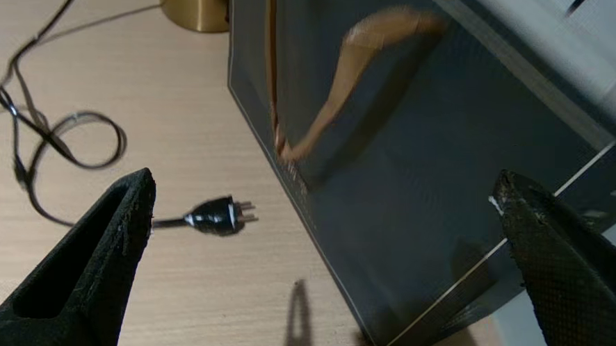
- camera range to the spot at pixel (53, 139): 414 mm
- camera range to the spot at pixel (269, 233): 398 mm
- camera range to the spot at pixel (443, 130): 211 mm
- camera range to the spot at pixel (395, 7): 215 mm
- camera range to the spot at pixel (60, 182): 392 mm
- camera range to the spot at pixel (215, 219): 376 mm
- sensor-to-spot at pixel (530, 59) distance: 165 mm
